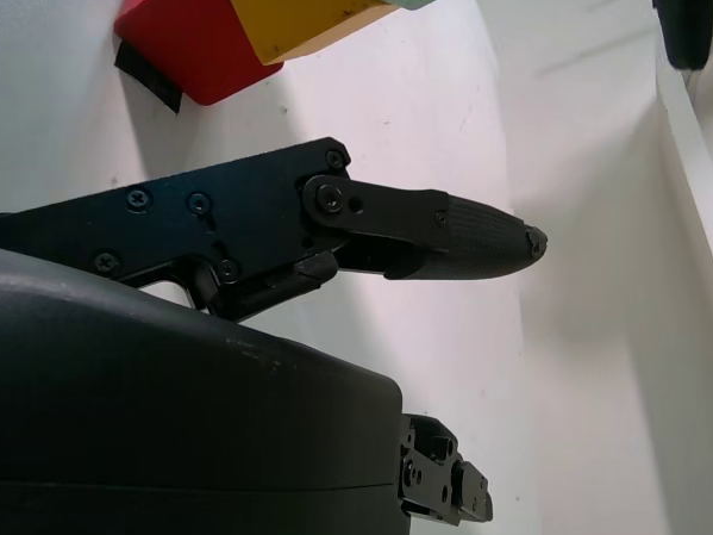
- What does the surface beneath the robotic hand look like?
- It is a plain, smooth white surface with a few small marks.
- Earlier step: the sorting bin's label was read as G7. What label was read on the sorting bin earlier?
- The sorting bin's label was read as G7.
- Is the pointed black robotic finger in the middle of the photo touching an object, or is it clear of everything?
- The finger is clear of everything and not touching an object.
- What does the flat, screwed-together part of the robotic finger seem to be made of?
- It seems to be made of black-coated metal.
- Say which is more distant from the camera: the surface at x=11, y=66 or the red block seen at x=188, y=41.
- the red block seen at x=188, y=41
